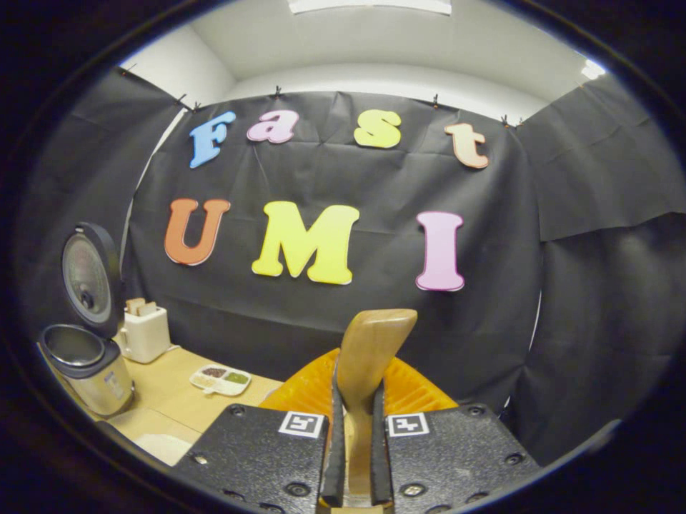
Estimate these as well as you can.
pixel 175,334 z-depth: 69.6 cm
pixel 371,278 depth: 74.4 cm
depth at pixel 419,163: 81.2 cm
real distance pixel 419,163 to pixel 175,334: 125.9 cm
Euclidean pixel 187,175–pixel 324,293: 85.1 cm
